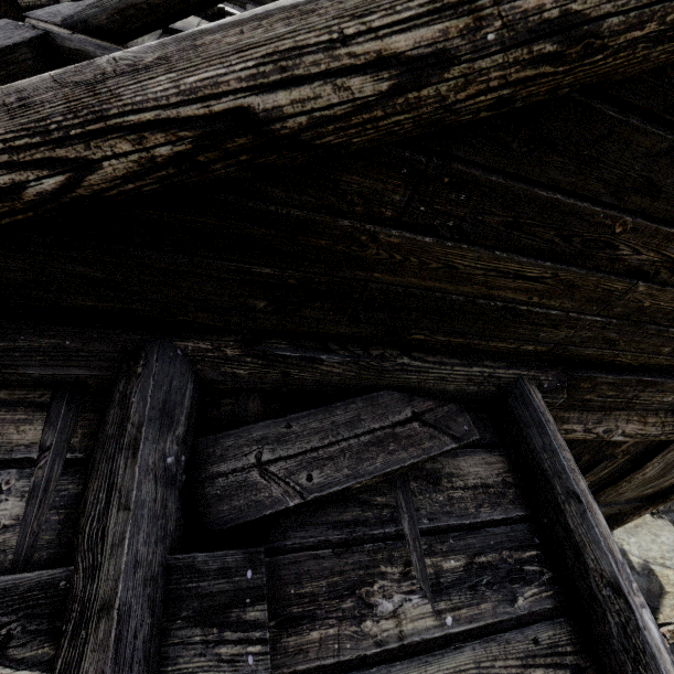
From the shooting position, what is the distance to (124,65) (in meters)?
0.90

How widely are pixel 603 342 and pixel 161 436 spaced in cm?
274

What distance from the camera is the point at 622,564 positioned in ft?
6.11

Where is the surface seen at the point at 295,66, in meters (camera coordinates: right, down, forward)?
(-0.10, -0.65, 0.84)

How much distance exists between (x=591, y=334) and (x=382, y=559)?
190cm

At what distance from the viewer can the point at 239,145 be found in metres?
0.95

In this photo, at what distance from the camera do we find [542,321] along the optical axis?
209 centimetres

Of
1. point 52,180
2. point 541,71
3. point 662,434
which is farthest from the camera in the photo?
point 662,434

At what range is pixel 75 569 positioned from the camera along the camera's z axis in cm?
122

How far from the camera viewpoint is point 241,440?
65.9 inches

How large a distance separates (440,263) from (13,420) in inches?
77.5

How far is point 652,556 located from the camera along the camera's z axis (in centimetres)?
854

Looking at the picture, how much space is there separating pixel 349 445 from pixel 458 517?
29.8 inches

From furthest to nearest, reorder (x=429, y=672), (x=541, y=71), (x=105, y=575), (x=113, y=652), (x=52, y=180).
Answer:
(x=429, y=672), (x=105, y=575), (x=113, y=652), (x=52, y=180), (x=541, y=71)

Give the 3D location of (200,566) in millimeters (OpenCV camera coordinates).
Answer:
(-505, 850, 1322)

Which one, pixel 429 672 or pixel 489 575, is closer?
pixel 429 672

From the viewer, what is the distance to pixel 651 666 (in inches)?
63.5

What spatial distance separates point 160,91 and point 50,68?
5.00 metres

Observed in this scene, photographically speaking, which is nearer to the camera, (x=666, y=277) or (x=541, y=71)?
(x=541, y=71)

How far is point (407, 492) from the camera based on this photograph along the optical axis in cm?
187

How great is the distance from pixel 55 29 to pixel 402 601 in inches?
245

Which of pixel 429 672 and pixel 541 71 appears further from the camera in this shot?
pixel 429 672

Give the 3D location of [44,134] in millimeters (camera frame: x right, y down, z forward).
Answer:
(-749, -520, 909)
